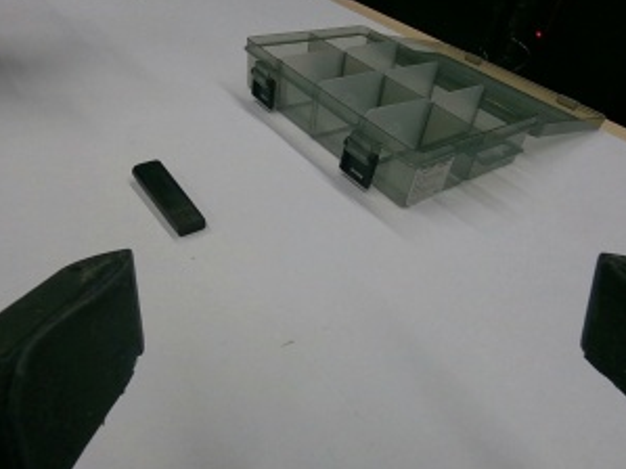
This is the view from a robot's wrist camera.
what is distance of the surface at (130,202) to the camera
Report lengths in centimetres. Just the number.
26.0
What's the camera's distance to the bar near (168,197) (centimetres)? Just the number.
25.5
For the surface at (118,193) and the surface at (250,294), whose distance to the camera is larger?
surface at (118,193)
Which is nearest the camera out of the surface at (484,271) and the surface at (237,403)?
surface at (237,403)
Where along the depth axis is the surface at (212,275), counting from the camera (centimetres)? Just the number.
22.5
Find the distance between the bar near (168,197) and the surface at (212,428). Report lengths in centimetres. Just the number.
13.4
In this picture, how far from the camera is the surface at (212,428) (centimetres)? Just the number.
16.7
